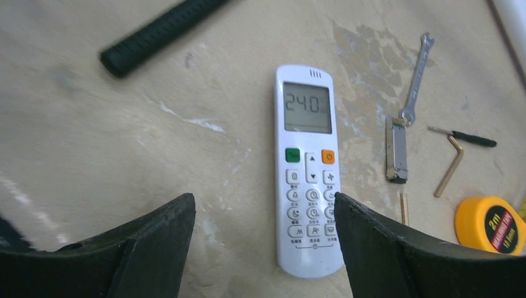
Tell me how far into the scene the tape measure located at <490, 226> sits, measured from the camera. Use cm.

22.2 centimetres.

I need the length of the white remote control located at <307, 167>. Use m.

0.144 metres.

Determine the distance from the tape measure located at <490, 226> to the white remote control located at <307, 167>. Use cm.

17.2 centimetres.

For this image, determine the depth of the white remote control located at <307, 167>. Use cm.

18.0 centimetres.

